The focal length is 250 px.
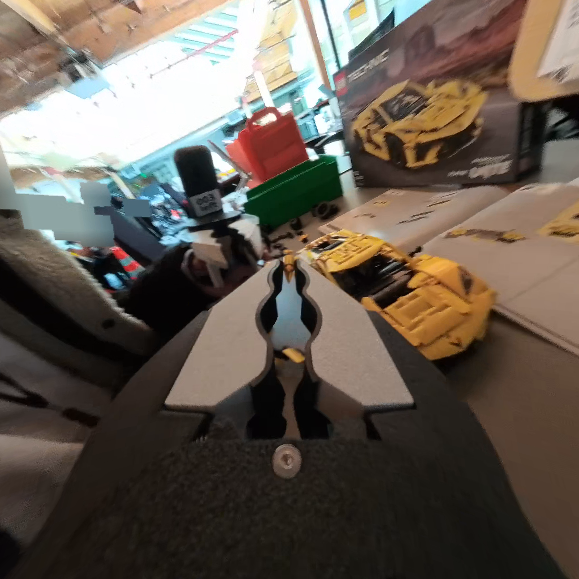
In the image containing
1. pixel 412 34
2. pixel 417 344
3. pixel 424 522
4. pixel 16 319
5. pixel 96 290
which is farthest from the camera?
pixel 412 34

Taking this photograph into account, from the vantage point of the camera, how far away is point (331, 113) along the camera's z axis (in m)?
3.673

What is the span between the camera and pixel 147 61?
4.564 meters

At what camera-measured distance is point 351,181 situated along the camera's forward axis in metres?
0.781

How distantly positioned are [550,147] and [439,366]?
0.490m

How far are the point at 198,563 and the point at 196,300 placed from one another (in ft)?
1.239

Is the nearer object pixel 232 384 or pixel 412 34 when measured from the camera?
pixel 232 384

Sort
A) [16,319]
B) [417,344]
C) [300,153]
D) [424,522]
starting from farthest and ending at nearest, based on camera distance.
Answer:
[300,153], [16,319], [417,344], [424,522]

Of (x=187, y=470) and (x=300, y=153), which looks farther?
(x=300, y=153)

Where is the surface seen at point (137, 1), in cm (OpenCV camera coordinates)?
(-218.3, -411.9, 357.4)

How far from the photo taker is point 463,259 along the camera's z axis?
278 millimetres

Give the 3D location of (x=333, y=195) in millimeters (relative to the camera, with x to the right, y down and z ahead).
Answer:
(122, -264, 698)

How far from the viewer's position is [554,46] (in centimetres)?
25.3

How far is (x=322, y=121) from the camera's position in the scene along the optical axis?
4013mm

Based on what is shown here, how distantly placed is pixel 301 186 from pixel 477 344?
0.578 meters

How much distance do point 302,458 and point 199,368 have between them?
1.52 inches

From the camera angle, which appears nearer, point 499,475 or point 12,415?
point 499,475

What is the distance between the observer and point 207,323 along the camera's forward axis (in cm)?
9.0

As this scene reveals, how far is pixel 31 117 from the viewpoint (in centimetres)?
415.9

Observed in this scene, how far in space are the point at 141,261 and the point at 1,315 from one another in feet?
3.215

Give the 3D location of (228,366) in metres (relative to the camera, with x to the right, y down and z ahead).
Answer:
(-0.018, 0.023, 0.074)

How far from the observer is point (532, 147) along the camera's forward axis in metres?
0.360

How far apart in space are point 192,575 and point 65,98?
21.238 ft
